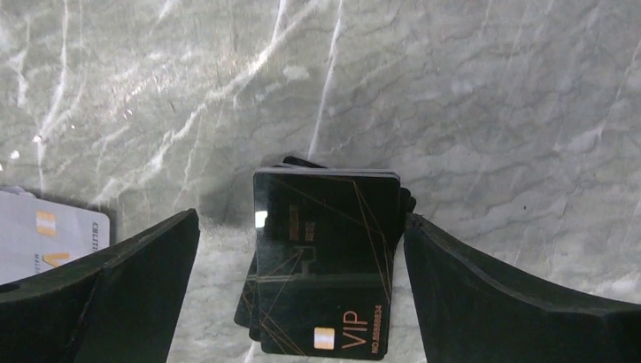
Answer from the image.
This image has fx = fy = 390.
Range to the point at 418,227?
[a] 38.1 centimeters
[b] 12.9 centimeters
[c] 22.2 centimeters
b
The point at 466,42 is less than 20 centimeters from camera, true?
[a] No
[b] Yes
b
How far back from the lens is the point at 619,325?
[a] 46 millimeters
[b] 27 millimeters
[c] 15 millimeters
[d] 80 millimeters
a
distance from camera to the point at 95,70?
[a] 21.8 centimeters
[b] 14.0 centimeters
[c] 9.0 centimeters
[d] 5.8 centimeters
b
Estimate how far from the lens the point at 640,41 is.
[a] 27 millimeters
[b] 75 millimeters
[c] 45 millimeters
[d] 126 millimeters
d
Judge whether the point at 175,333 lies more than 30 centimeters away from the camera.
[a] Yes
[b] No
b
